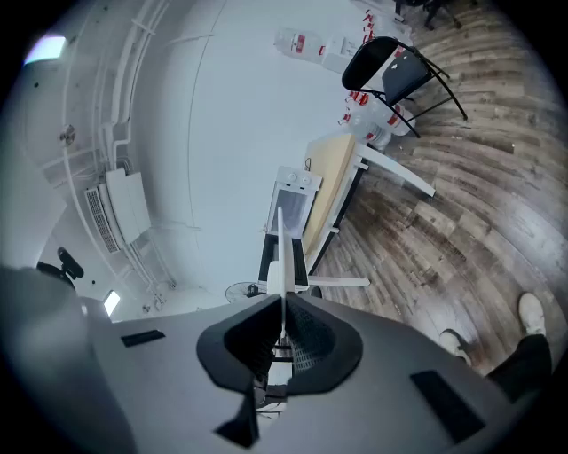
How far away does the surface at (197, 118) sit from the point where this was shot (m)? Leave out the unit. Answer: 1.061
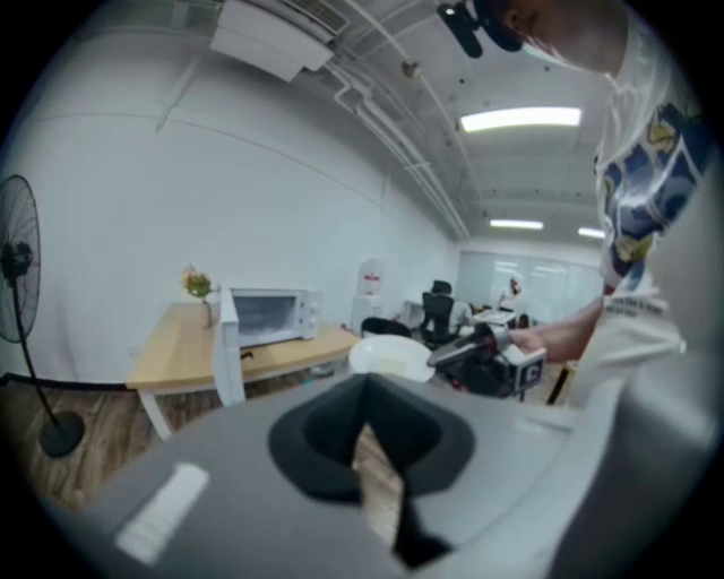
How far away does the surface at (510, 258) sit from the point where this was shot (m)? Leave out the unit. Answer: 3.485
